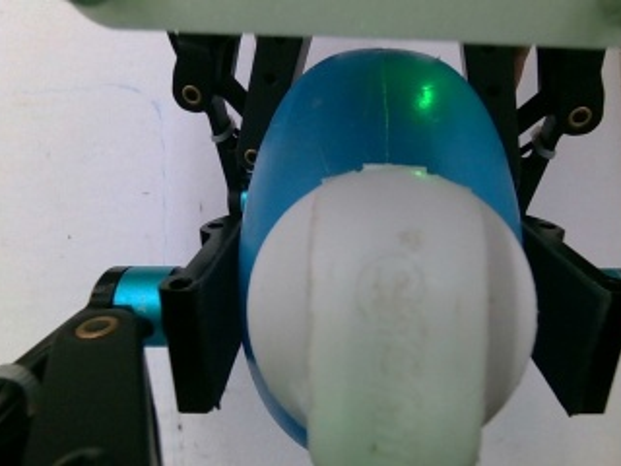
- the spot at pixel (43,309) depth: 12 in
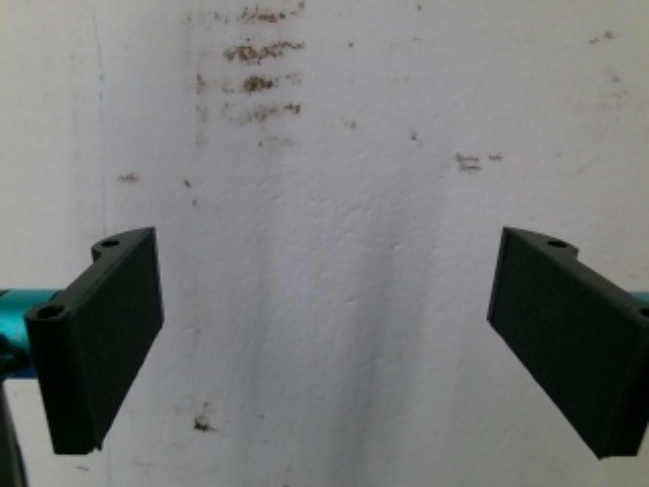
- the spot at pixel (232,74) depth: 6 in
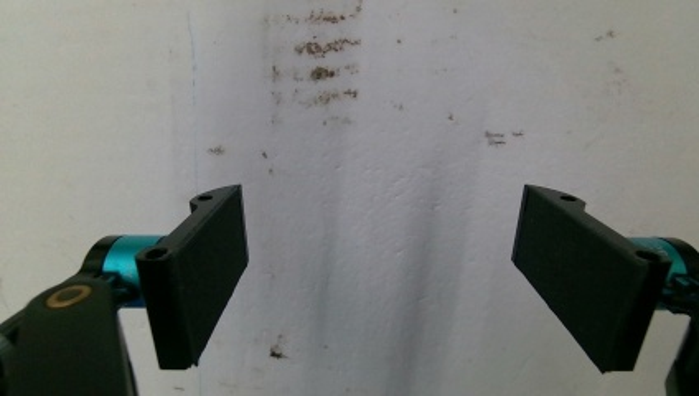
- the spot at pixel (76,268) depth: 7 in
